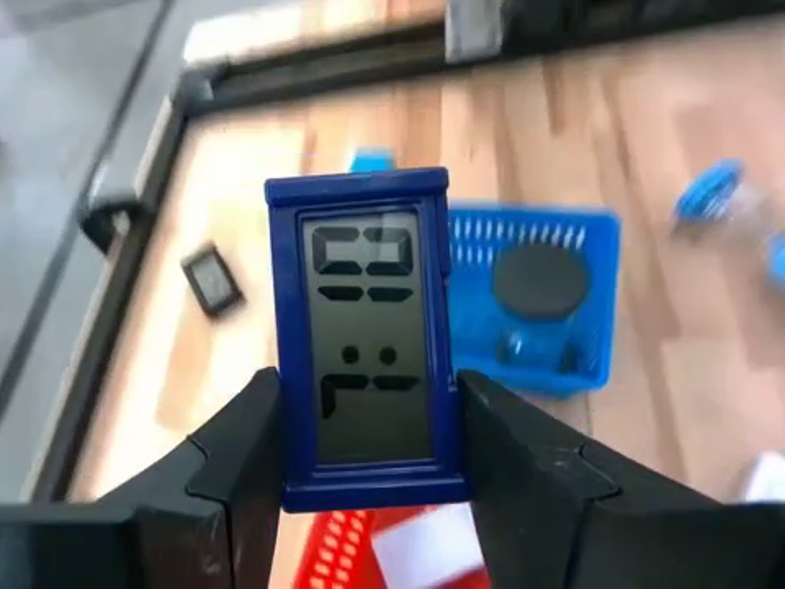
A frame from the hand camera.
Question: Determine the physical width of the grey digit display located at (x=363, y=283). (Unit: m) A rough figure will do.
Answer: 0.02 m.

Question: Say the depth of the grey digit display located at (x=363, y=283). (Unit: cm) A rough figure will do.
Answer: 10 cm.

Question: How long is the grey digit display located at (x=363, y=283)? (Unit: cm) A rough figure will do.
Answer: 4 cm.

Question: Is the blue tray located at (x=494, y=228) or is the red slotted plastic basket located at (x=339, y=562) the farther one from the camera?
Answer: The blue tray.

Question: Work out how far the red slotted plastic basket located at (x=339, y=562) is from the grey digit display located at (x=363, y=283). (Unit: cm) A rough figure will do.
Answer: 24 cm.

